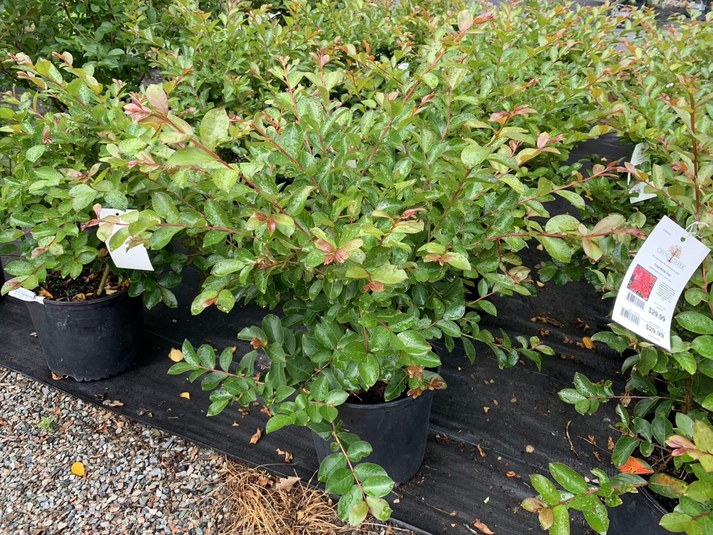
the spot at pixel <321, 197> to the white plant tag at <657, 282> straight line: 56.7 cm.
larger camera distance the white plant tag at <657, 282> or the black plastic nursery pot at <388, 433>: The black plastic nursery pot.
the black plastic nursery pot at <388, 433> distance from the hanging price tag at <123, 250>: 68.5 cm.
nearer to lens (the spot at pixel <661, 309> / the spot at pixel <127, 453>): The spot at pixel <661, 309>.
